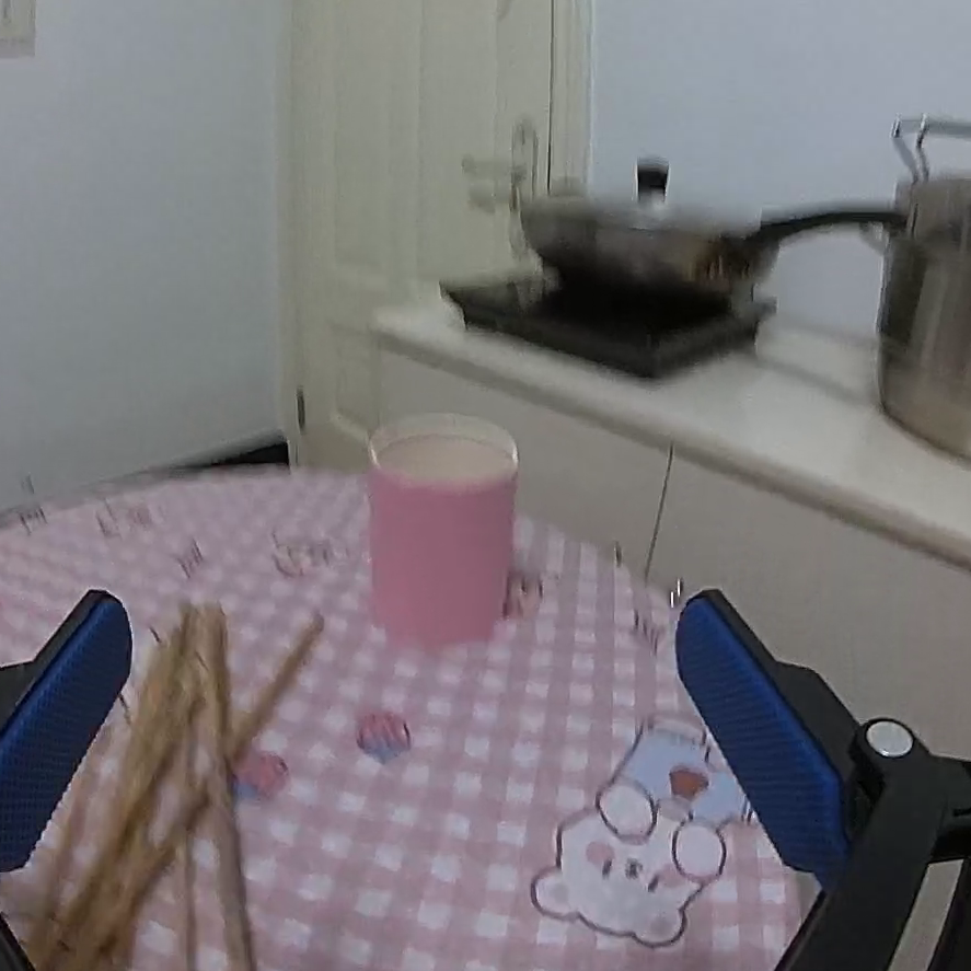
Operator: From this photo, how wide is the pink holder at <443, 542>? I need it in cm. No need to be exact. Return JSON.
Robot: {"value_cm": 8}
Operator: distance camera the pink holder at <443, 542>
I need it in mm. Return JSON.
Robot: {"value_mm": 339}
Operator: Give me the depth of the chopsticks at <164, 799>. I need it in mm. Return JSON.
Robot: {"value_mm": 259}
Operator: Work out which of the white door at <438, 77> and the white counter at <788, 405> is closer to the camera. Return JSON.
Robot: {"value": "white counter"}
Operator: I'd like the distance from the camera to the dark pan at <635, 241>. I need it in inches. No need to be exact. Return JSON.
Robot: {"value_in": 25}
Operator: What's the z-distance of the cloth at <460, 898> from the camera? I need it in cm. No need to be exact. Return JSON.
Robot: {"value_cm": 22}
